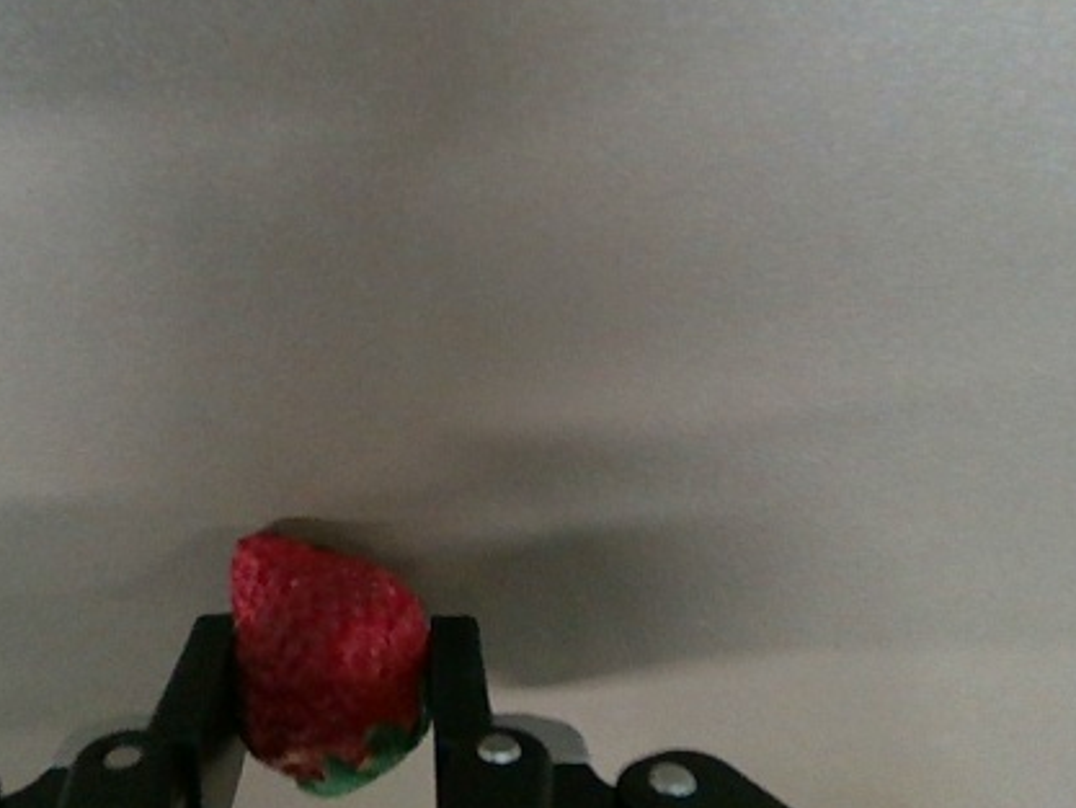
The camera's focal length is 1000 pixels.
the strawberry seen at (328,675) camera range - 140 millimeters
estimated width of the strawberry seen at (328,675) - 27 millimeters
